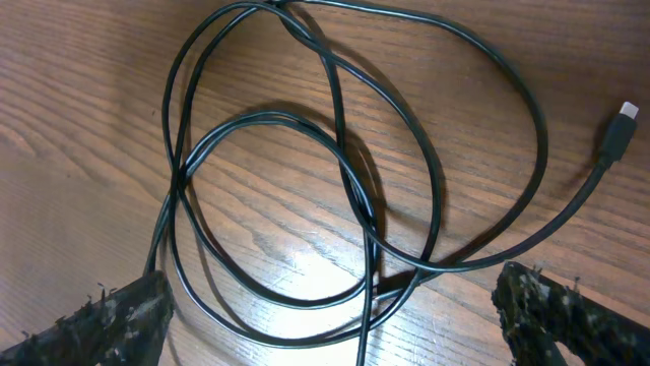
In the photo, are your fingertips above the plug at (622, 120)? No.
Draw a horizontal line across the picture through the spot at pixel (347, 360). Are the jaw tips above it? Yes.
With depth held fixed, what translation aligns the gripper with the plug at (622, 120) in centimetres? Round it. 14 cm right and 3 cm up to line up with the plug at (622, 120).
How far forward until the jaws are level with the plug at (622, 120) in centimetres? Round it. 8 cm.
